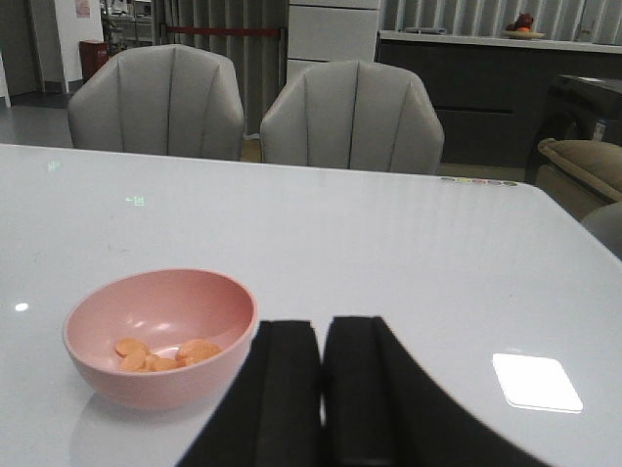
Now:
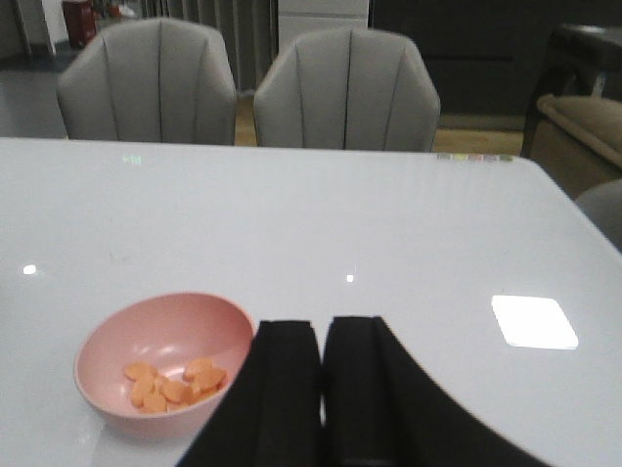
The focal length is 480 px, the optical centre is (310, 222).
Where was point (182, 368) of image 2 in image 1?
[176, 347]
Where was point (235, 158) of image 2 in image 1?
[240, 169]
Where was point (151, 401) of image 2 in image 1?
[141, 370]
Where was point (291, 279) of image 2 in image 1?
[293, 275]
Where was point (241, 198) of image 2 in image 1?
[244, 203]
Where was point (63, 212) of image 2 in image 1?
[63, 206]
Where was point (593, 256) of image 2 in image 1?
[601, 271]
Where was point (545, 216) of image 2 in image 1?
[551, 234]
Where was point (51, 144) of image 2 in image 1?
[57, 149]
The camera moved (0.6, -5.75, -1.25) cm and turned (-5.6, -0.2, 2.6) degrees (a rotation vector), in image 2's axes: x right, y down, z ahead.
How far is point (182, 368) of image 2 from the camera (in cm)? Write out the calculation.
Same point in image 1: (176, 347)
Lens distortion: small
Without the rotation = (176, 347) rotated by (5.6, 0.2, -2.6) degrees = (185, 304)
Parallax in y = 304 - 368 = -64 px
Pixels from centre = 304 - 222 = 82 px
Depth = (focal length * move down - pixels from centre * move ahead) / parallax = (480 * (-5.75) - 82 * (-1.25)) / (-64) = (-2760 - (-102.5)) / (-64) = -2657.5 / (-64) = 41.5 cm
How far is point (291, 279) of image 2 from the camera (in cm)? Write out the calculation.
Same point in image 1: (293, 275)
Lens distortion: small
Without the rotation = (293, 275) rotated by (5.6, 0.2, -2.6) degrees = (296, 229)
Parallax in y = 229 - 279 = -50 px
Pixels from centre = 229 - 222 = 7 px
Depth = (focal length * move down - pixels from centre * move ahead) / parallax = (480 * (-5.75) - 7 * (-1.25)) / (-50) = (-2760 - (-8.75)) / (-50) = -2751.25 / (-50) = 55.0 cm
